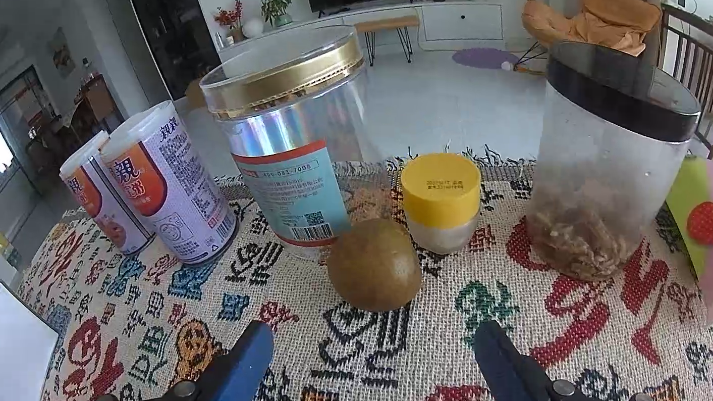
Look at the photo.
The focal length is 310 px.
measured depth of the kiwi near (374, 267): 145 mm
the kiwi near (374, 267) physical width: 45 mm
